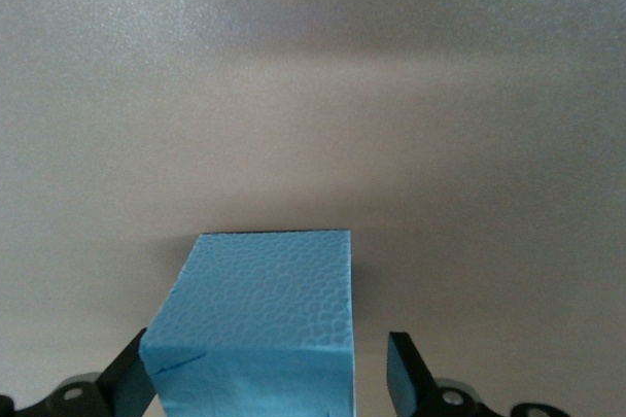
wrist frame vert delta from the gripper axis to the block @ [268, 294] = up 4.0 cm
